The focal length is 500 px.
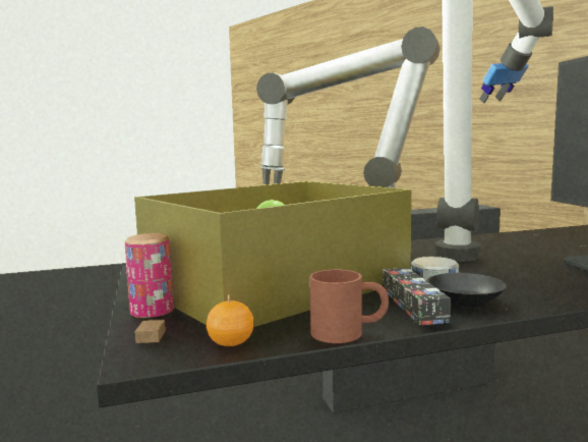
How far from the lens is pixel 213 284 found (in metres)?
0.707

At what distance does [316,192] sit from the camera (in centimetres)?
111.4

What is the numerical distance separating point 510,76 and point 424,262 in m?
0.735

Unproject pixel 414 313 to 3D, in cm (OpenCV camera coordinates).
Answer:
(17.5, 13.4, 72.7)

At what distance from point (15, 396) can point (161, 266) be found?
2184 millimetres

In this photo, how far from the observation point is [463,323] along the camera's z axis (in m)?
0.715

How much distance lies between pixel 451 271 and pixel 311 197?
14.46 inches

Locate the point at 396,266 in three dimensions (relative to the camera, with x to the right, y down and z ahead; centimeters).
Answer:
(18.6, 8.2, 90.9)

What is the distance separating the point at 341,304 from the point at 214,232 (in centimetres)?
19.7

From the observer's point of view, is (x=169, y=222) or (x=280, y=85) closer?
(x=169, y=222)

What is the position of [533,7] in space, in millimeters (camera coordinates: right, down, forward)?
(568, -506, 1178)

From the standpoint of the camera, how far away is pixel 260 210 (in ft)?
2.328

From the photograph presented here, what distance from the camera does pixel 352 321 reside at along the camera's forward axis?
0.660m

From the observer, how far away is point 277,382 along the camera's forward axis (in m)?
2.512

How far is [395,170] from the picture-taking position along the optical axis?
1.105 meters

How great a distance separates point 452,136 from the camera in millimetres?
1009

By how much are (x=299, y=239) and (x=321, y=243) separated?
0.047 m

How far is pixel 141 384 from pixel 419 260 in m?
0.559

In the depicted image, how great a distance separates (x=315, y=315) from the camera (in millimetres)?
668
